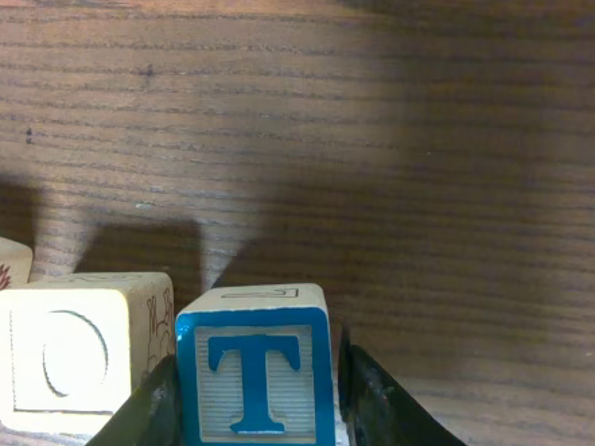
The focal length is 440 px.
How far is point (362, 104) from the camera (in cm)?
11.0
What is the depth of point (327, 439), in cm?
8.3
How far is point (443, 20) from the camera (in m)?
0.107
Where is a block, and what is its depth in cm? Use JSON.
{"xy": [253, 329], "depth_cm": 8.4}
